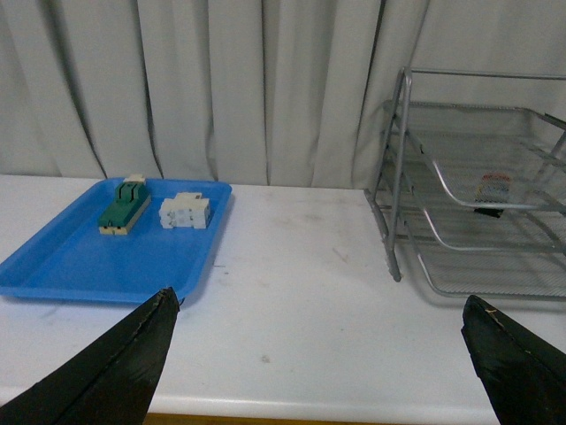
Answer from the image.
The white terminal block seen at [184, 212] measures 8.3 cm across.
The image puts the flat blue tray at a depth of 51.1 cm.
A grasp on the green-beige switch block seen at [124, 206] requires a jaw opening of about 5.4 cm.
The distance from the white terminal block seen at [184, 212] to the green-beige switch block seen at [124, 206] is 10.7 cm.
